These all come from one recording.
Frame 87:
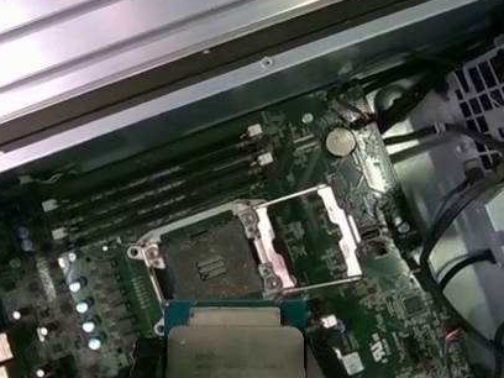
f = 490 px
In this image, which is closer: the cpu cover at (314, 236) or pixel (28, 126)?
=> Pretty sure it's pixel (28, 126).
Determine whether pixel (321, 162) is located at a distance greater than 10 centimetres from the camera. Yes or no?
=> Yes
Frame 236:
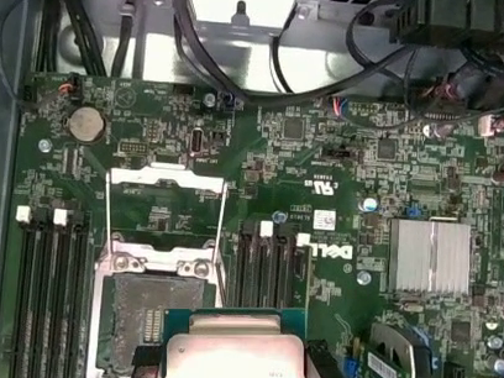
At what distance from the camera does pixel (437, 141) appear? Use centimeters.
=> I'd estimate 31.1 centimetres.
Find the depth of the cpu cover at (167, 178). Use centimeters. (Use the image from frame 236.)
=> It's 28.7 centimetres away.
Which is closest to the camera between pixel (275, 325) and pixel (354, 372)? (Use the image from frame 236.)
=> I'd say pixel (275, 325).
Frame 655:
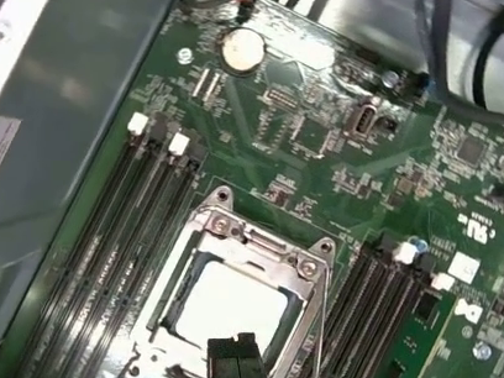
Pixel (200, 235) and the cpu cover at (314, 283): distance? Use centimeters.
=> 5.8 centimetres or so.
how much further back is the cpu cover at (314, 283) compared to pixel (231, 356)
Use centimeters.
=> Around 9.4 centimetres deeper.
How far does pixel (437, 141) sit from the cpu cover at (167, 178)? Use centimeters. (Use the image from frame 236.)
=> Around 16.7 centimetres.
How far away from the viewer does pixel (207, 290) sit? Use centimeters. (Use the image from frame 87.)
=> Roughly 33.7 centimetres.
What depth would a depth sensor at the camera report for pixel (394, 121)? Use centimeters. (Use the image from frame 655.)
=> Close to 24.0 centimetres.
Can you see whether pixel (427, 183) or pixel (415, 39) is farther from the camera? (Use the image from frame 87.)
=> Probably pixel (427, 183).
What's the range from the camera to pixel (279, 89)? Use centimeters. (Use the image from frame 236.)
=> It's roughly 31.1 centimetres from the lens.
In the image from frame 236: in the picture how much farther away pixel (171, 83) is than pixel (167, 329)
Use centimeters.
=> Approximately 13.8 centimetres.
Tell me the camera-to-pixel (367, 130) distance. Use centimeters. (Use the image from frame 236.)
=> Somewhere near 30.5 centimetres.
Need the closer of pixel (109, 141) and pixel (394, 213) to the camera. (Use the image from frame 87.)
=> Pixel (109, 141) sits closer.
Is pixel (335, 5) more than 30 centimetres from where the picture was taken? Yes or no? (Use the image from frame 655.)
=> No
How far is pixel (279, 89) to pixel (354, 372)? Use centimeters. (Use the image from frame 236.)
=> Looks like 17.3 centimetres.
